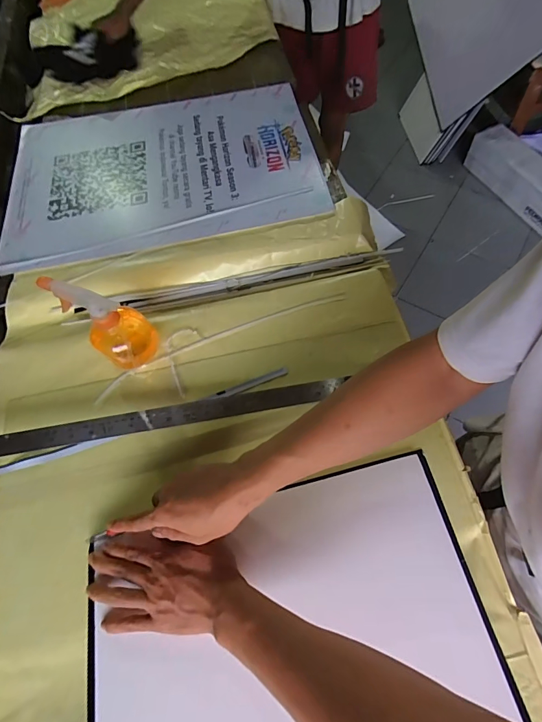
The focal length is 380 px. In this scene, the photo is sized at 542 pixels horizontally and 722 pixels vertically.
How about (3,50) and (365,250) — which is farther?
(3,50)

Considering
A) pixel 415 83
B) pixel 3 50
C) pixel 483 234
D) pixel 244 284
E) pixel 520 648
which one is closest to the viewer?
pixel 520 648

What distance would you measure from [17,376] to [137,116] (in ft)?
1.988

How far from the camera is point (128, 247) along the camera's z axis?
2.243 feet

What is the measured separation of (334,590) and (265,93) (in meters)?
0.950

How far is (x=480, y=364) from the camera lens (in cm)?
32.2

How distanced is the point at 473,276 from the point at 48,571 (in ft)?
5.822

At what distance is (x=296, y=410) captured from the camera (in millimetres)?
512

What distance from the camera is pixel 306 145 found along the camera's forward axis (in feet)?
2.482

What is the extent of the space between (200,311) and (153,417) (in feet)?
0.640

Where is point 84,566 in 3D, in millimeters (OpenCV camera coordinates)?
(-219, 245, 470)

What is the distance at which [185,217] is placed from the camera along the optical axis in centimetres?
70.0

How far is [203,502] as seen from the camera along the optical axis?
1.285 feet

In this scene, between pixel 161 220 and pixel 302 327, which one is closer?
pixel 302 327

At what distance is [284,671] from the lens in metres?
0.303

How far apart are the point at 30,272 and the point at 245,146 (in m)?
0.475

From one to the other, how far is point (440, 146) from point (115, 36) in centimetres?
162.4

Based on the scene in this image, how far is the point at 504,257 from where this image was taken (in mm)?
1640

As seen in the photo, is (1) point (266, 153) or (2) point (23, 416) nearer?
(2) point (23, 416)

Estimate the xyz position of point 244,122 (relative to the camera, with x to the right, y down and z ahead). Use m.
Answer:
(-0.053, -0.497, 0.779)

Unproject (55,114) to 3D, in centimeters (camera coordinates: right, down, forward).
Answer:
(-48.2, -55.7, 87.3)

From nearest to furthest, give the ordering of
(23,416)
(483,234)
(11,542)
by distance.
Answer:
(11,542) < (23,416) < (483,234)

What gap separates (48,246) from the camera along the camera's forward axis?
0.687m
